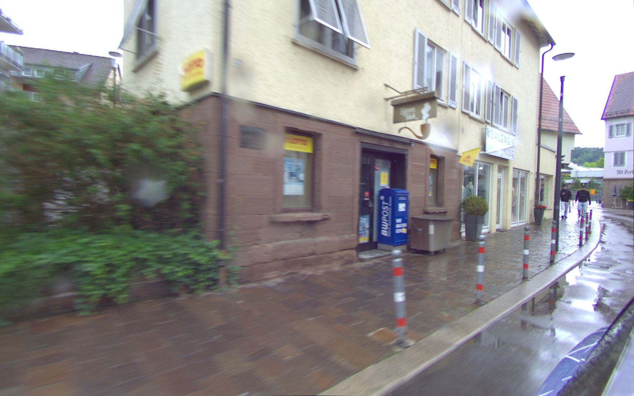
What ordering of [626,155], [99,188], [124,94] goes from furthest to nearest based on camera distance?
[626,155]
[99,188]
[124,94]

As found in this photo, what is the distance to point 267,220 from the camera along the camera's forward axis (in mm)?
5075

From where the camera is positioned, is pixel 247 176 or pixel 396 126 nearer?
pixel 247 176

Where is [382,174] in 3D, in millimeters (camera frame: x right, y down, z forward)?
(1653, -461, 7722)

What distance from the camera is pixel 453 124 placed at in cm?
942

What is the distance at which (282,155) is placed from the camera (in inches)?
225

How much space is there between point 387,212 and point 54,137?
596 cm

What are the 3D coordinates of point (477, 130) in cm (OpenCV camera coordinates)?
(530, -198, 1053)

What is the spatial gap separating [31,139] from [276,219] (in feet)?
10.1

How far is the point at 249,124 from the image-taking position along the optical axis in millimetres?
4775

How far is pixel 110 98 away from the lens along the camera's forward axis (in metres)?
4.33

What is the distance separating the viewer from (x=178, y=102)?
14.5ft

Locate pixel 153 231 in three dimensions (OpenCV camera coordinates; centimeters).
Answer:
(-206, 47, 424)

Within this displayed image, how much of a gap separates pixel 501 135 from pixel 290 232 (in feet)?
31.2

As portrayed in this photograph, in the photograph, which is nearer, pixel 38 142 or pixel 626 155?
pixel 38 142

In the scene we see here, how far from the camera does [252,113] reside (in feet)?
15.8

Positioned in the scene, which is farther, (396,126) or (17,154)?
(396,126)

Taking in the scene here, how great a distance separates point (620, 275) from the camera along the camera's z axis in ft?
97.2

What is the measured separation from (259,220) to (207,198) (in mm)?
872

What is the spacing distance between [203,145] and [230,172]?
0.53 metres

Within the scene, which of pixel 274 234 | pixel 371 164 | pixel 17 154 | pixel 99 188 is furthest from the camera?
pixel 371 164

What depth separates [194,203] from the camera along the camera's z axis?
478cm

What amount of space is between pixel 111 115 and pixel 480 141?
10.4 meters
